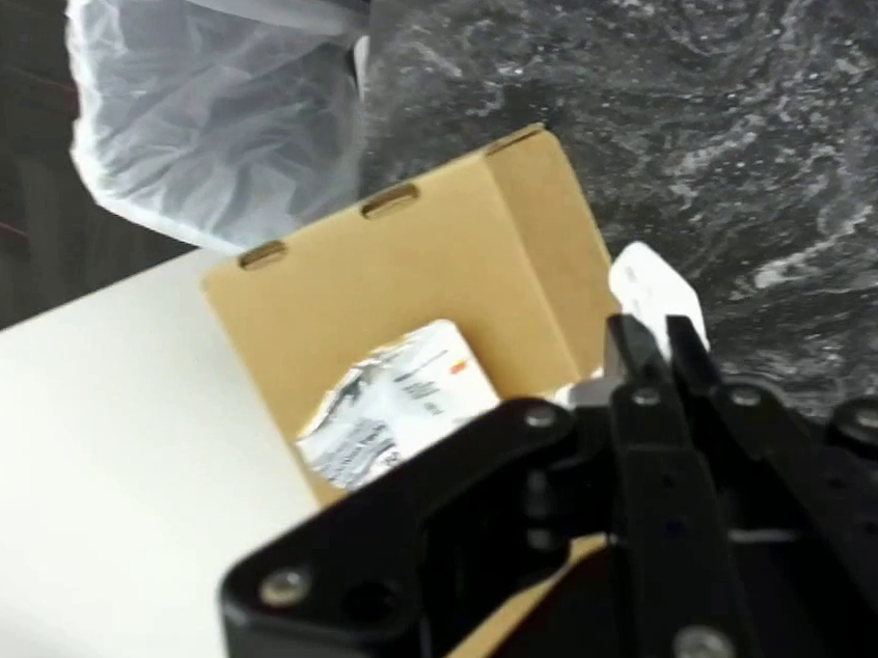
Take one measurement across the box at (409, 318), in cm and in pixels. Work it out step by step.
True size ≈ 22.8 cm
Edge pixels: (257, 386), (599, 234)
Apparent size = √((599 - 257)² + (386 - 234)²) = 374 px
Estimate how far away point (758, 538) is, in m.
0.10
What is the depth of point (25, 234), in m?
2.18
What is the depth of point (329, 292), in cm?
41.8
